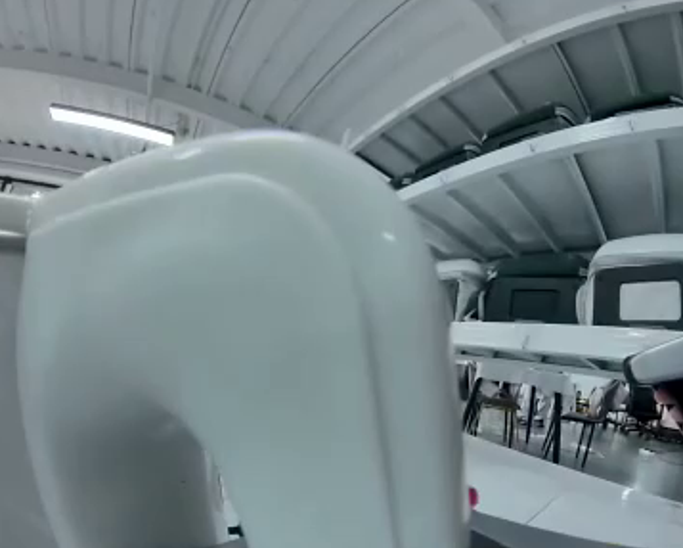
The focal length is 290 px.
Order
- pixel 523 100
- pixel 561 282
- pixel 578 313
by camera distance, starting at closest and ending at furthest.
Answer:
pixel 578 313 → pixel 561 282 → pixel 523 100

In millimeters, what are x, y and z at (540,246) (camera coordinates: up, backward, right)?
(145, -970, 744)

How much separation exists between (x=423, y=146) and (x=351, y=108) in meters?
1.450

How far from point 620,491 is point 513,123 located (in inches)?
44.40

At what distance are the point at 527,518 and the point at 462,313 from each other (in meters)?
0.564

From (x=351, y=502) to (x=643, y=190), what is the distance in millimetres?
923

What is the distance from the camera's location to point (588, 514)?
34.6cm

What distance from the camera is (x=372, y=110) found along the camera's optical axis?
2.392m

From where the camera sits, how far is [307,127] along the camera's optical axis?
2.772 m

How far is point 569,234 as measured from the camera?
828 mm

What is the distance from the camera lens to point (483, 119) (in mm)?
1025

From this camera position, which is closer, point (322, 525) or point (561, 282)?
point (322, 525)

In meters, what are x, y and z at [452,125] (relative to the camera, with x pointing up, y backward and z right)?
(0.616, -1.108, 0.416)

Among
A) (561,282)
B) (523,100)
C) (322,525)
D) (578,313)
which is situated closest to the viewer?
(322,525)

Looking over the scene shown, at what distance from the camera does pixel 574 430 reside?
205.2 cm

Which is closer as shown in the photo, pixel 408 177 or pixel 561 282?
pixel 561 282

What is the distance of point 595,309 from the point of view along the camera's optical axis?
0.456 metres

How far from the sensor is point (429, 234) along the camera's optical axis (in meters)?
1.152

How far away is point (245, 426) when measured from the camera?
4.5cm

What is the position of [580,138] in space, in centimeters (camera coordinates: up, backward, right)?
(31.0, -47.3, 46.0)

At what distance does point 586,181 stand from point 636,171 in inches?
4.99

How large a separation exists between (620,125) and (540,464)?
1.014 metres

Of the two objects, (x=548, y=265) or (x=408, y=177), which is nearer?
(x=548, y=265)
